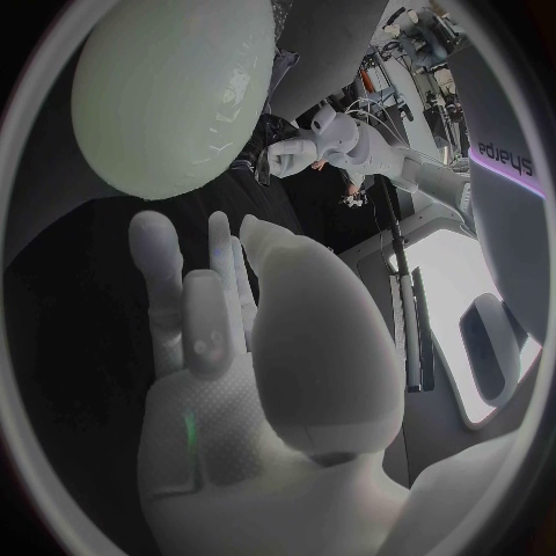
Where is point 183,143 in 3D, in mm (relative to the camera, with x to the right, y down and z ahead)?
(-49, -59, 65)

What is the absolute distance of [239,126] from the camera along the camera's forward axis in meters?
0.08

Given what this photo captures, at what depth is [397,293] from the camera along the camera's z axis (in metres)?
0.47

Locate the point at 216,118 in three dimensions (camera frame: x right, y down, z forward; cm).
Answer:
(-3.1, -7.0, 6.6)

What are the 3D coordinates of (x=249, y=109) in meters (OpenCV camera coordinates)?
(-0.015, -0.087, 0.078)

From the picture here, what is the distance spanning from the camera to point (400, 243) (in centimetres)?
51.5

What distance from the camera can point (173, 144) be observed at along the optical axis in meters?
0.06

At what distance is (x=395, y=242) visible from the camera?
53.1 cm

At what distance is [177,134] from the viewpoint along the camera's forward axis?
0.06 m

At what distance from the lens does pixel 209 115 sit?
2.41 inches

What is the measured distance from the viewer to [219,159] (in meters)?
0.10

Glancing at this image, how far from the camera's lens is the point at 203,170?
0.305 feet
